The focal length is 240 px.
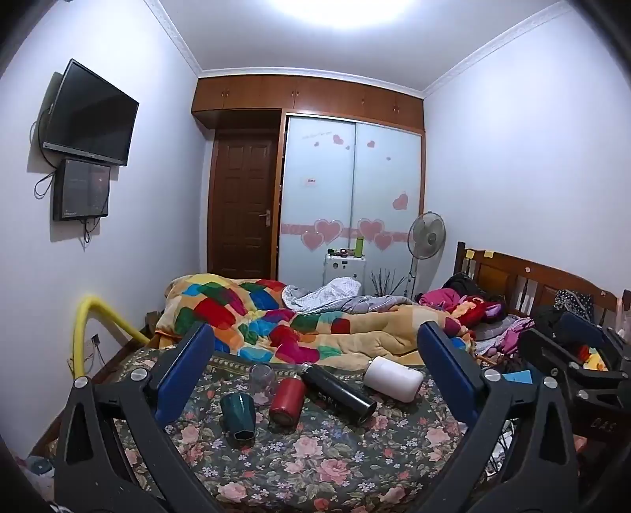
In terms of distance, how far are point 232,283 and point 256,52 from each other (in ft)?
6.95

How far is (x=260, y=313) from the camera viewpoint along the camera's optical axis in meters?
1.13

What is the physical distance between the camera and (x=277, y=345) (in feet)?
2.91

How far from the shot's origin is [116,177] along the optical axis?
1091 mm

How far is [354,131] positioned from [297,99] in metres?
0.68

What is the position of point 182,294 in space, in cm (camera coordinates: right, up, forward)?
(-60.3, -17.9, 97.0)

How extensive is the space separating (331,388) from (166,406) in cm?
48.1

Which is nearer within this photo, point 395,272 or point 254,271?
point 395,272

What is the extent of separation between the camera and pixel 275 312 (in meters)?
1.11

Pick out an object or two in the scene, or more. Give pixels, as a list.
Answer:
- floral bedspread (315,465)

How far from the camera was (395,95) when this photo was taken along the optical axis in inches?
86.68

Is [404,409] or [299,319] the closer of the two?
[404,409]

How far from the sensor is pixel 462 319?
1.08 m

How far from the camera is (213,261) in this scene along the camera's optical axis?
9.753 ft

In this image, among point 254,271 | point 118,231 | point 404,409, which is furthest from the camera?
point 254,271

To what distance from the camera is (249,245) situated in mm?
2975

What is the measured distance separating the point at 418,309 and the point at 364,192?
5.493ft

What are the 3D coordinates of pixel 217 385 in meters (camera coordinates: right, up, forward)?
(-0.251, -0.334, 0.519)
